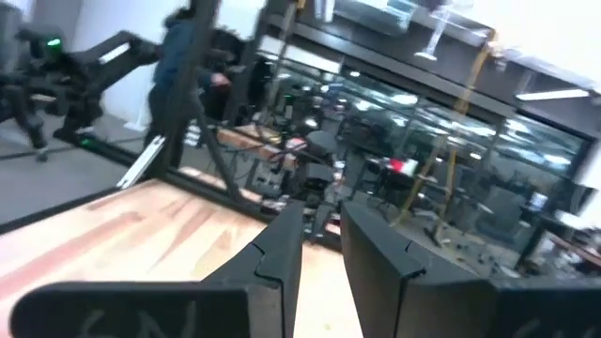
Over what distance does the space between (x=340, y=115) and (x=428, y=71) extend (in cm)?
392.8

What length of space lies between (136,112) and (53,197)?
3581 mm

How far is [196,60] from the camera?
704mm

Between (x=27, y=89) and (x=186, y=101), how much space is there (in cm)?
29.3

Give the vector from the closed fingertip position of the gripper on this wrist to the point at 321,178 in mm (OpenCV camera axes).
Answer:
(32, 1, 452)

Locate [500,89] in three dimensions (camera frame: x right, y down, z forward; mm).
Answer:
(2757, -1074, 4148)

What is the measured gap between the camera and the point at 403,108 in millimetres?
4259

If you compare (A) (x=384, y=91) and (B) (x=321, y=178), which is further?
(A) (x=384, y=91)

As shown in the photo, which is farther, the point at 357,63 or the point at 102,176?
the point at 357,63

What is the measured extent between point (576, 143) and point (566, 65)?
118.4cm

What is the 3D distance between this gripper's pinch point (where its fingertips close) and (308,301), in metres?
0.455

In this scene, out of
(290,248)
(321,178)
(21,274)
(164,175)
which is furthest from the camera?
(164,175)

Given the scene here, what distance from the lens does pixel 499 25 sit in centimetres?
345.0

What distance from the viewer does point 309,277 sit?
59.1cm

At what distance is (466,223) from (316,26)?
3355 mm

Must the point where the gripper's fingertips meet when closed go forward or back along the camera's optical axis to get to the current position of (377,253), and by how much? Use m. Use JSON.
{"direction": "back", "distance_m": 0.036}

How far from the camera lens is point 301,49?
4171 millimetres

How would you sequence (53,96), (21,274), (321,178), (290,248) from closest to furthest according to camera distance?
(290,248)
(21,274)
(321,178)
(53,96)

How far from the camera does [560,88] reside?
405.8 centimetres

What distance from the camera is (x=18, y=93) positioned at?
572mm

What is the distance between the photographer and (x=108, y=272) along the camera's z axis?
0.409 meters

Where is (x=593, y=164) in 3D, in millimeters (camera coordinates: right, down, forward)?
(3850, -43, 3949)

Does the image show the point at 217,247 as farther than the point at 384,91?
No

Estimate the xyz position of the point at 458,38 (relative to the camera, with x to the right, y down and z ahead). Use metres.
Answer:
(2.132, -1.732, 4.039)

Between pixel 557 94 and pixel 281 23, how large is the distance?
3745 millimetres

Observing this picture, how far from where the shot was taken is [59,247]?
41.9cm

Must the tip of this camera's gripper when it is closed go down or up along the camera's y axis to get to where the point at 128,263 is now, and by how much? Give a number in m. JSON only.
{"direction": "down", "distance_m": 0.119}
